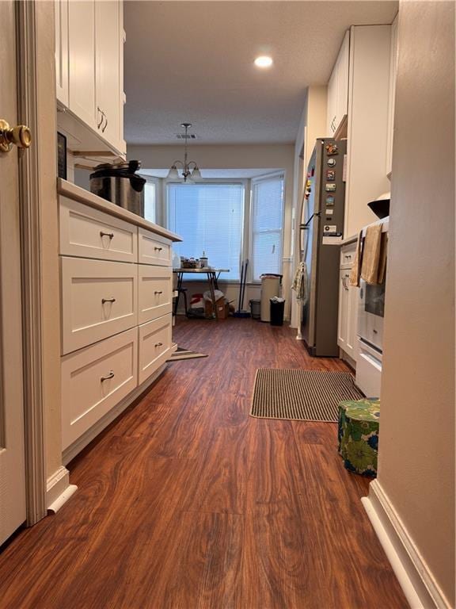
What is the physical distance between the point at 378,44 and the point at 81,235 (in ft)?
9.41

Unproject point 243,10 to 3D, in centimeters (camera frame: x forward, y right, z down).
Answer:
(275, 11, -208)

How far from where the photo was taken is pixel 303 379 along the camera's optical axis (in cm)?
236

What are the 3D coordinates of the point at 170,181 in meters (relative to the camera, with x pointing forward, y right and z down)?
(6.38, -0.94, -2.01)

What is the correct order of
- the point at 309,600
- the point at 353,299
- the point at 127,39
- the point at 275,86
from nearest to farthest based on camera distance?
the point at 309,600 → the point at 353,299 → the point at 127,39 → the point at 275,86

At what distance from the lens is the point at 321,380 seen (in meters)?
2.35

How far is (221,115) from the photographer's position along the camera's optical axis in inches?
183

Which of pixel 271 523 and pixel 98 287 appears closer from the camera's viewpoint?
pixel 271 523

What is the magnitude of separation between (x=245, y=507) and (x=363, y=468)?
42 cm

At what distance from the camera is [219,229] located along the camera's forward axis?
6422 millimetres

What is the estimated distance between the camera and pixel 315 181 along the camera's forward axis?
3.10 metres

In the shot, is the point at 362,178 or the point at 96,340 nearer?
the point at 96,340

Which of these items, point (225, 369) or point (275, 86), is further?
point (275, 86)

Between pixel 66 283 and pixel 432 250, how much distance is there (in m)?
0.92

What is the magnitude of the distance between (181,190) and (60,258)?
223 inches

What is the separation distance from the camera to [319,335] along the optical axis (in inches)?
121

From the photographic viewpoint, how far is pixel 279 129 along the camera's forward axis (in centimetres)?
505

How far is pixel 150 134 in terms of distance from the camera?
5332mm

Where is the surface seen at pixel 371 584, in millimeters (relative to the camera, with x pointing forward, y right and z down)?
(768, 285, 553)

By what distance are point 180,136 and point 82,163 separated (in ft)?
10.6

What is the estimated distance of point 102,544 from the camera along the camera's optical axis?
0.87 metres

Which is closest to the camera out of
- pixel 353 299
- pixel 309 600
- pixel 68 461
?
pixel 309 600

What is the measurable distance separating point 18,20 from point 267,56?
3.04 m
